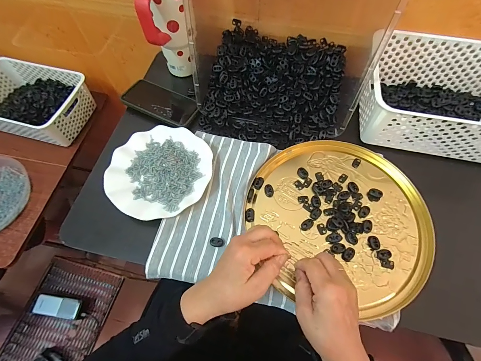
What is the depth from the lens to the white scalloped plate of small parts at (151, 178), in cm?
45.8
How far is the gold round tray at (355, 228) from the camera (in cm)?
42.5
